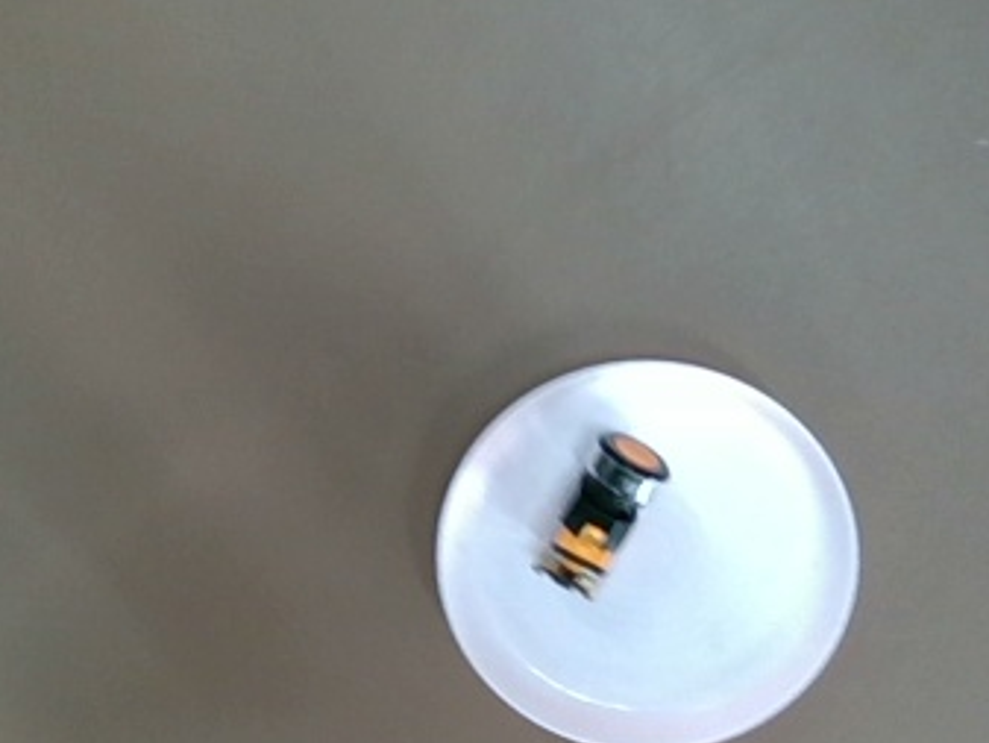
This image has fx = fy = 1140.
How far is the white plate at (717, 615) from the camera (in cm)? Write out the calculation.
Real size ≈ 18.7 cm
Opposite edges: (438, 557), (858, 557)
Apparent size = 858 - 438 = 420 px
Depth = focal length × real size / apparent size = 1140 × 18.7 / 420 = 50.8 cm
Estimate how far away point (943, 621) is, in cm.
51.5
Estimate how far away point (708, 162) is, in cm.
48.0
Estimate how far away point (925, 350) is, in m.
0.486
